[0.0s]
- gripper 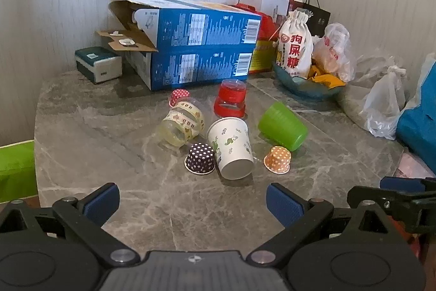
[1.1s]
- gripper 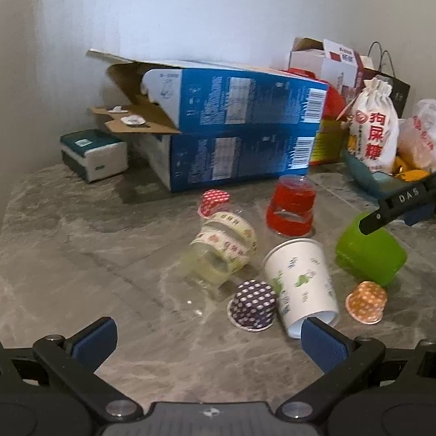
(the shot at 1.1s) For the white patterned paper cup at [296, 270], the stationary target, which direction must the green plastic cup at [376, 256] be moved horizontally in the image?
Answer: left
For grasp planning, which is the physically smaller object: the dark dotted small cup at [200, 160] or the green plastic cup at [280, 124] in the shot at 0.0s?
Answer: the dark dotted small cup
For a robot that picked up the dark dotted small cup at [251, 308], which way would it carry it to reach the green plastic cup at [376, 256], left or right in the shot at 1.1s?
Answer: right
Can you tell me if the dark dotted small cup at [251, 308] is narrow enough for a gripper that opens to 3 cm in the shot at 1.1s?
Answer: no
